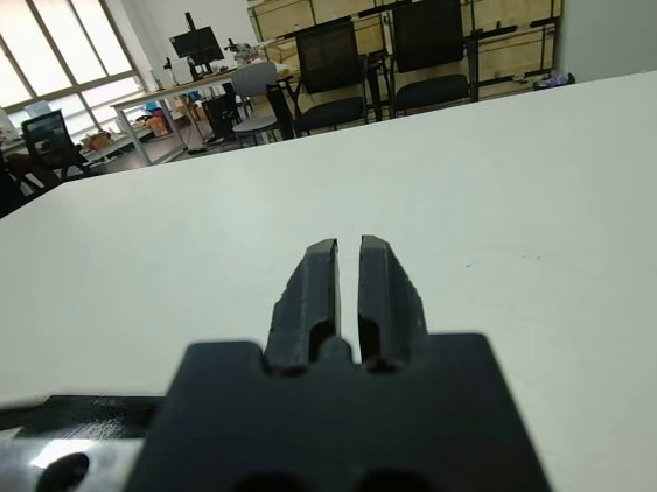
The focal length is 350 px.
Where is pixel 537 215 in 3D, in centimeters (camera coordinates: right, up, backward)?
(16.5, 2.4, -26.7)

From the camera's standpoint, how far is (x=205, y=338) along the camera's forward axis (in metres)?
0.247

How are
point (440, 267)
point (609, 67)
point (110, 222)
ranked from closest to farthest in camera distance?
point (440, 267) < point (110, 222) < point (609, 67)

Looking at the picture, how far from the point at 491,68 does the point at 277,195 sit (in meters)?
2.432

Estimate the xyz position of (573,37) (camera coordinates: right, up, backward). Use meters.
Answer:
(1.435, 1.222, -1.988)

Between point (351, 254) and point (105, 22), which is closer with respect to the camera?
point (351, 254)

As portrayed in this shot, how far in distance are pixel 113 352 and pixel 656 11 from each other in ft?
9.100

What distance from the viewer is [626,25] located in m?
1.842

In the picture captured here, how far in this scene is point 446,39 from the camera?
2160mm

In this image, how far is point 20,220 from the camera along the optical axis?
2.077ft

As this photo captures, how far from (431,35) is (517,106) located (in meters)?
2.058

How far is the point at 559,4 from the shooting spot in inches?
78.80

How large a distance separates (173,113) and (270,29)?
1.830 meters

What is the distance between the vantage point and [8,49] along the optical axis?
3.522m

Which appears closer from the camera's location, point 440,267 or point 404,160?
point 440,267

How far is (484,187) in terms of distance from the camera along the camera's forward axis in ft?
1.055

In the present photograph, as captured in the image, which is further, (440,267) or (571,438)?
(440,267)

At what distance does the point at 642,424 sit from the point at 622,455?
0.058 ft

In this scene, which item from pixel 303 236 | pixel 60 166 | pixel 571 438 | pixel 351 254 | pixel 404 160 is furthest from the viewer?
pixel 60 166

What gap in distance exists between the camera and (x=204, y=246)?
36.4 cm

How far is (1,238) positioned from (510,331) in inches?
29.46

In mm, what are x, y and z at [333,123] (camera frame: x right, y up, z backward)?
(31, 769, -2203)

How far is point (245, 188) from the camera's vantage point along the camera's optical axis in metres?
0.480
